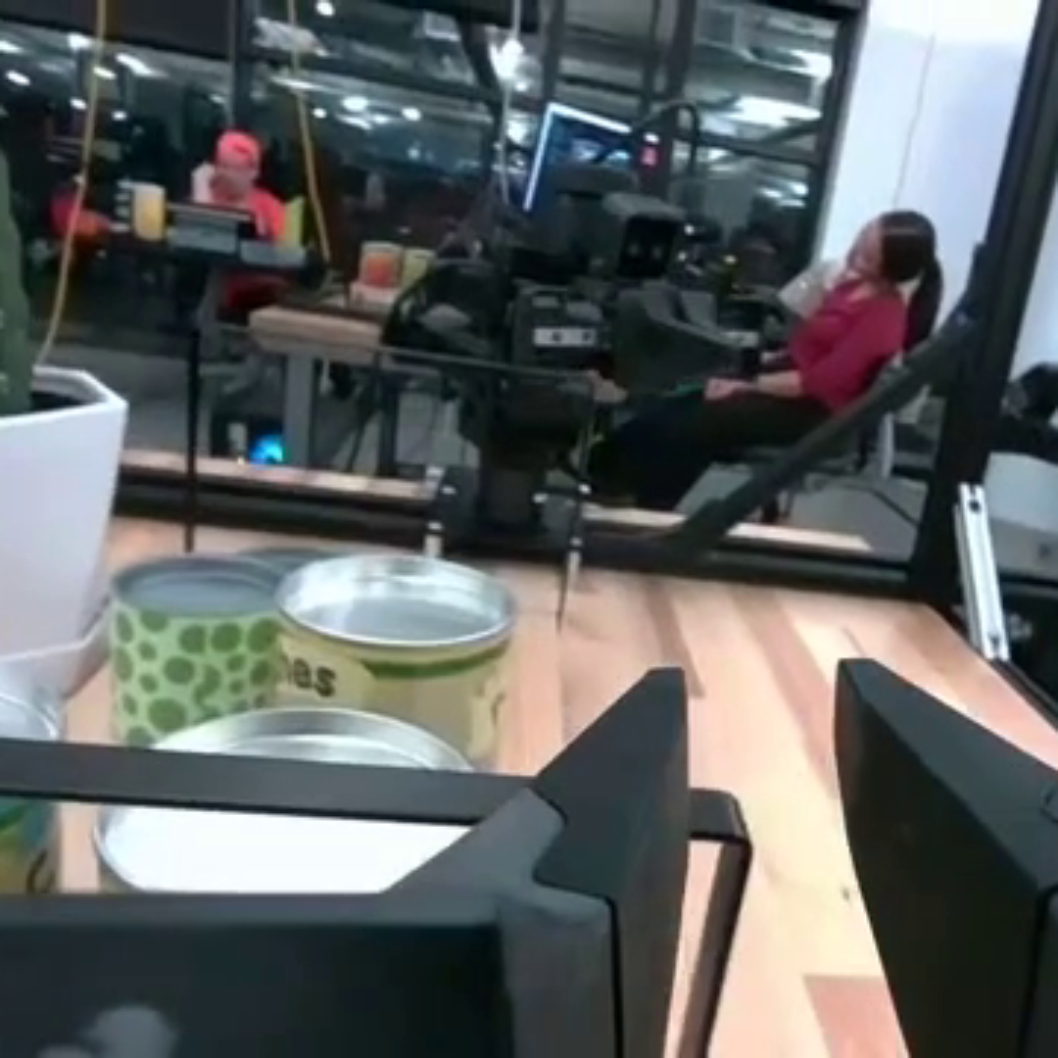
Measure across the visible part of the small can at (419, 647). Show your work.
Physical size ≈ 6.6 cm
Opposite edges: (277, 599), (502, 675)
Size in the image = √((502 − 277)² + (675 − 599)²) = 237 px
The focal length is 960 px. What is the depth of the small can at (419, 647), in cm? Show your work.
Depth = focal length × physical size / size in the image = 960 × 6.6 / 237 = 26.7 cm
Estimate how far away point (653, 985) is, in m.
0.075
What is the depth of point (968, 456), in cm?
80.9
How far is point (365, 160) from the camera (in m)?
3.835
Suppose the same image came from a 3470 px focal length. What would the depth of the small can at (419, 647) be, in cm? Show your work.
Depth = focal length × physical size / size in the image = 3470 × 6.6 / 237 = 96.6 cm
